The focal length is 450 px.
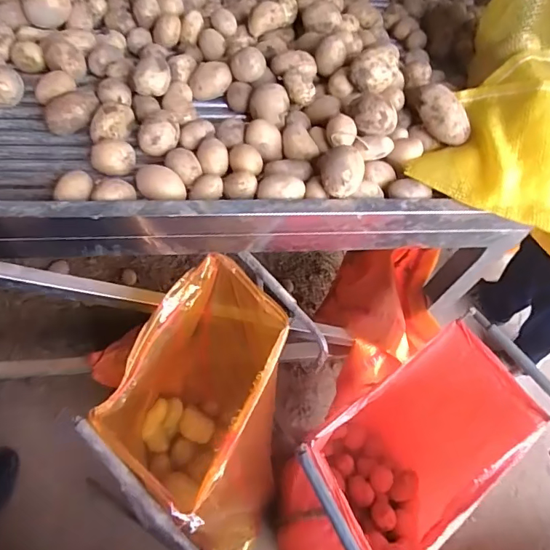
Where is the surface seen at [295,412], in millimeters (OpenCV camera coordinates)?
(58, 399, 1398)

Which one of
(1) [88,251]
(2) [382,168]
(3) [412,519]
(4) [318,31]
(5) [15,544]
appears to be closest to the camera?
(1) [88,251]

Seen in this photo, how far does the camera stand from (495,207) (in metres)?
0.650

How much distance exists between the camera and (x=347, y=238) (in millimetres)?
689

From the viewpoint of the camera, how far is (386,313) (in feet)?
3.466

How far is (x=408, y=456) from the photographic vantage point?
3.157 ft

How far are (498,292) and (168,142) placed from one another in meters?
1.243

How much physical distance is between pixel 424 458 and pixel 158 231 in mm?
714

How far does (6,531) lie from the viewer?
1.160 meters

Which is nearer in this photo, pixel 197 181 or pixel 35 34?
pixel 197 181

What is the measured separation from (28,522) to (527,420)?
1.169 meters

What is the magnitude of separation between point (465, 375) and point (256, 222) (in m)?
0.420

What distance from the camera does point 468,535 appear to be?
51.33 inches

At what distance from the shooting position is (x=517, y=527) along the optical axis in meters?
1.306

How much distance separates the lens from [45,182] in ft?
2.094

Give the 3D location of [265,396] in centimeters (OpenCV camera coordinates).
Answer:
(-1.9, 22.9, 89.9)

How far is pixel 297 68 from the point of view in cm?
74.3

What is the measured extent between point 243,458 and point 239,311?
10.37 inches

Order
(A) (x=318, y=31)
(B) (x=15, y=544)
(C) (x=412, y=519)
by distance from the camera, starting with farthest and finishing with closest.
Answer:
(B) (x=15, y=544)
(C) (x=412, y=519)
(A) (x=318, y=31)

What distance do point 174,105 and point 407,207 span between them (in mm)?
404

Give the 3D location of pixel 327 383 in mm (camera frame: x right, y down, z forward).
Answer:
(163, 327, 1448)

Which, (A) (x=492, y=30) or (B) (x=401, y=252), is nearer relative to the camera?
(A) (x=492, y=30)
